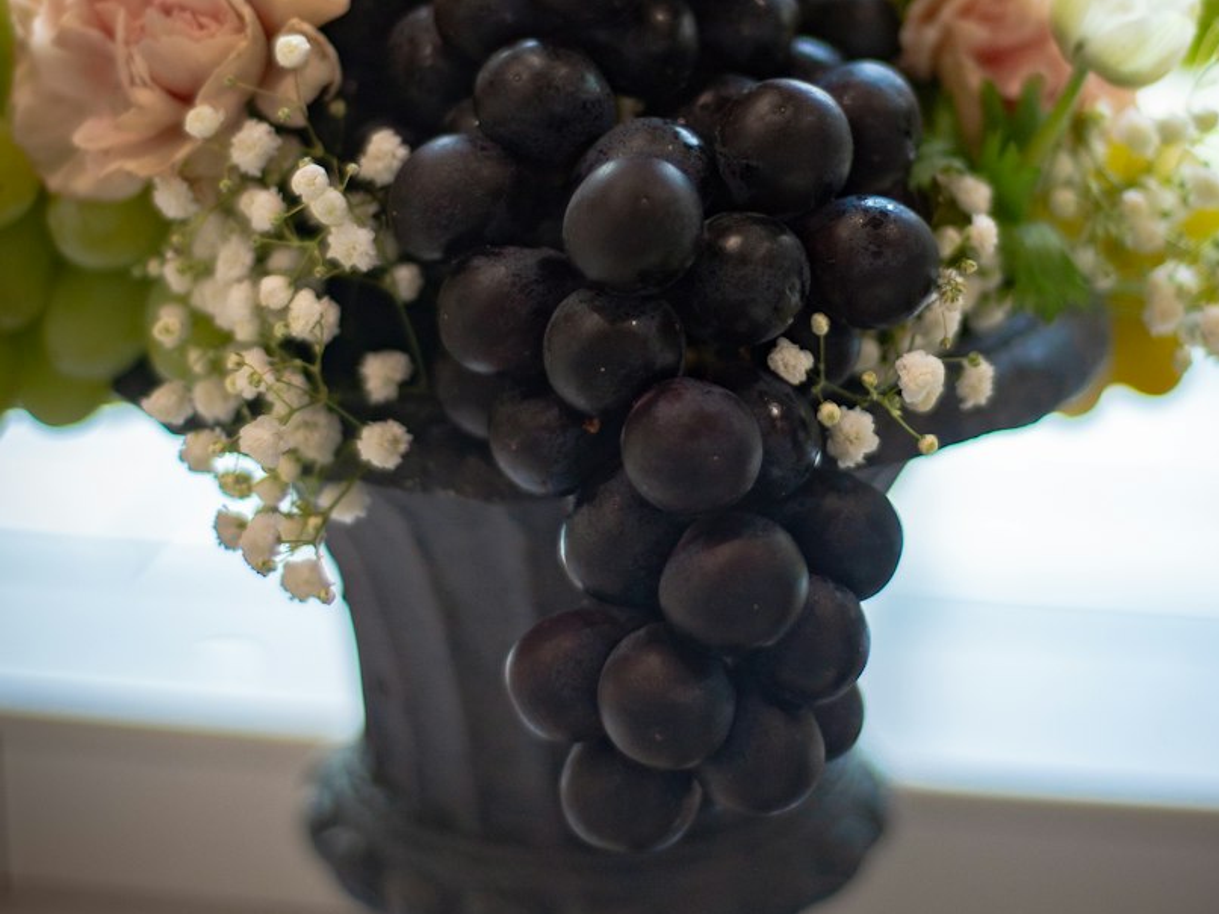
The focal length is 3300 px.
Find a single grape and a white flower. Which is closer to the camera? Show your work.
Single grape: pixel (735, 581), depth ≈ 47.7 cm
White flower: pixel (1122, 6), depth ≈ 52.6 cm
Depths: 47.7 < 52.6
Closer to the camera: single grape
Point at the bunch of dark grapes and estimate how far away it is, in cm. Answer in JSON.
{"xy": [657, 282], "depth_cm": 48.3}
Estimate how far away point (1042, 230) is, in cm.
53.3
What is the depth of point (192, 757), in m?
0.750
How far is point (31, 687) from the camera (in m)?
0.763
